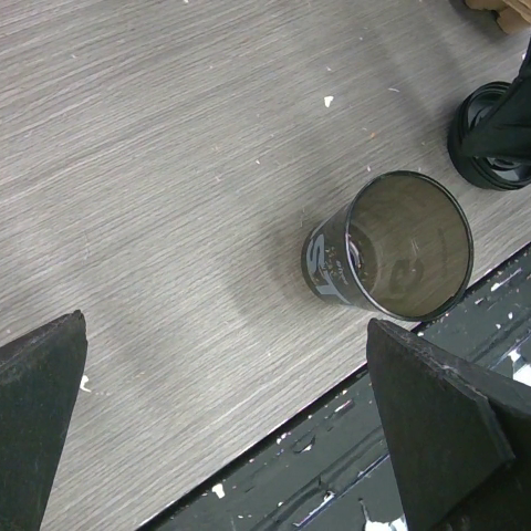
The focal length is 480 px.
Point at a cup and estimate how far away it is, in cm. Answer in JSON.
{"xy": [389, 249], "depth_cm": 34.6}
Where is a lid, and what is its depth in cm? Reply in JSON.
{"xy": [465, 148], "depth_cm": 37.7}
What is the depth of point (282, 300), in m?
0.350
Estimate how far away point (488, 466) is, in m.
0.079
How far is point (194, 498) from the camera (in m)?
0.317
